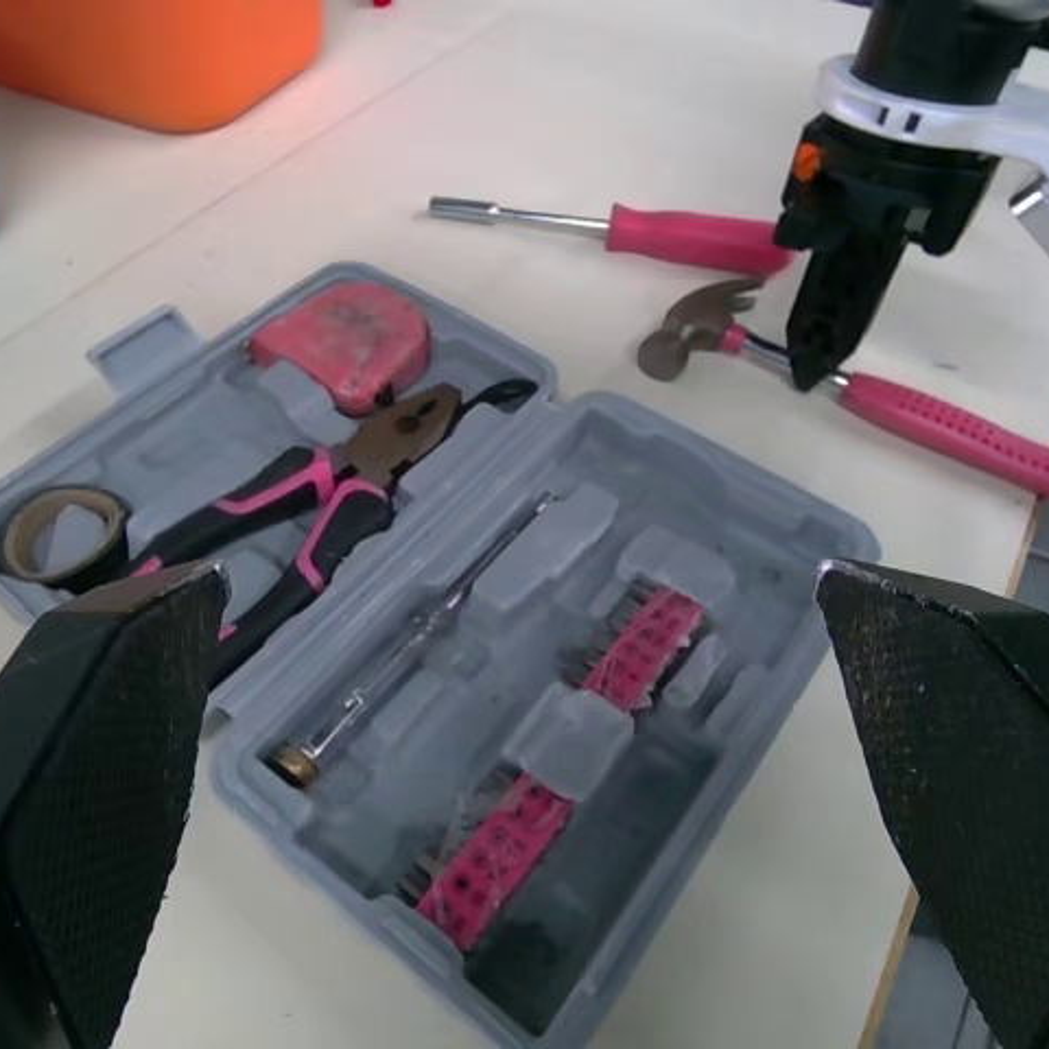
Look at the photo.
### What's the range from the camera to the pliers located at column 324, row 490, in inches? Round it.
12 inches

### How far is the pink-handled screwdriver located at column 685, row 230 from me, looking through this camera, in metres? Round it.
0.40 metres

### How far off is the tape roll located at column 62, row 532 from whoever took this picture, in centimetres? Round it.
29 centimetres

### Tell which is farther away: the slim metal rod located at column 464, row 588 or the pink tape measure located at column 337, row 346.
The pink tape measure

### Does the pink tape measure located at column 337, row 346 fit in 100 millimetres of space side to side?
Yes

